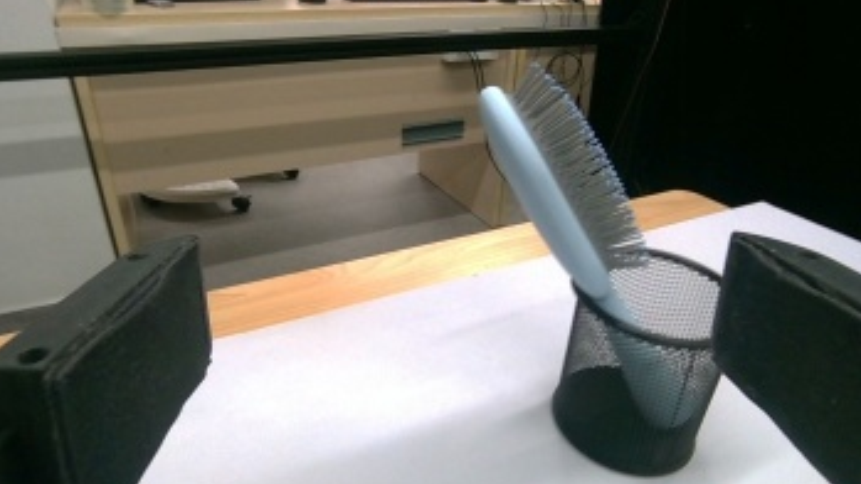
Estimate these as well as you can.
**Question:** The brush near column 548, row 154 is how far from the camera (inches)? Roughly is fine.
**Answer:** About 9 inches.

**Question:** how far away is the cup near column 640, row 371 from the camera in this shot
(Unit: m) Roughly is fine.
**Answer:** About 0.26 meters.

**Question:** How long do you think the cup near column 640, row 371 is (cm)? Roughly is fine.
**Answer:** About 12 centimeters.

